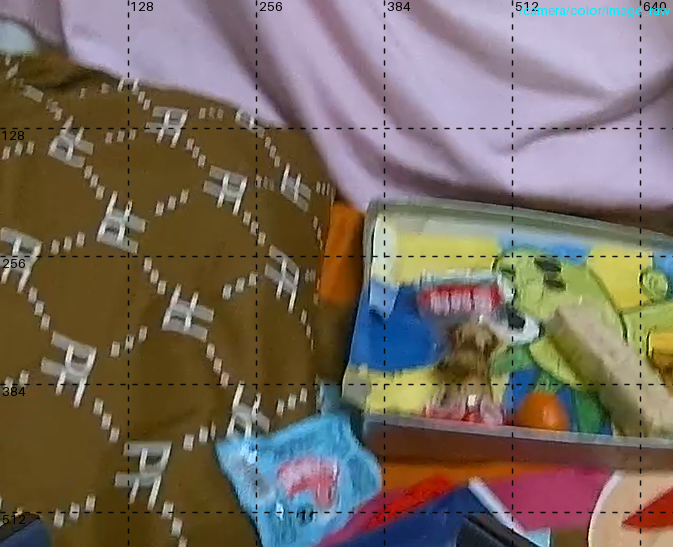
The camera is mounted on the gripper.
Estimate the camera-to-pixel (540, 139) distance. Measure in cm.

59.3

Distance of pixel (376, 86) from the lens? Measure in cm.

55.7

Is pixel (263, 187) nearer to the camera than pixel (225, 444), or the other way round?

pixel (225, 444)

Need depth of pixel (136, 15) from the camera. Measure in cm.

50.2

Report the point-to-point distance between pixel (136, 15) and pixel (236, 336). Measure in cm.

32.8

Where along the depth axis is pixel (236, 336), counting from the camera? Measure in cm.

34.8

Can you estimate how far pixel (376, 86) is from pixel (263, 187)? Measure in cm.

19.2

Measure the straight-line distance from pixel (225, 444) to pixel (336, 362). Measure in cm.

12.9

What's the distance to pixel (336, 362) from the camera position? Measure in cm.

41.6

